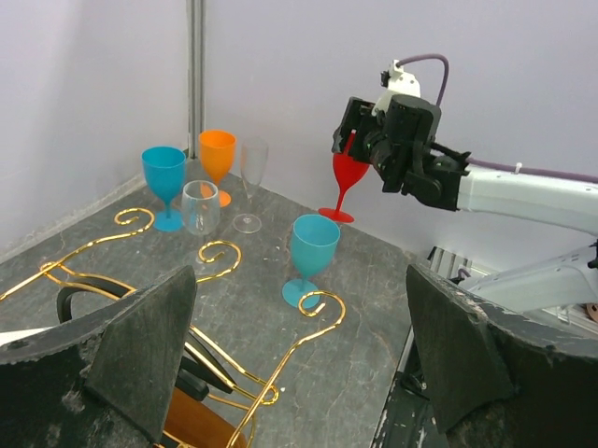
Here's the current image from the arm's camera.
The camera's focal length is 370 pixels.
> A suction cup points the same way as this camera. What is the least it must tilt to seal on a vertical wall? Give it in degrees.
38
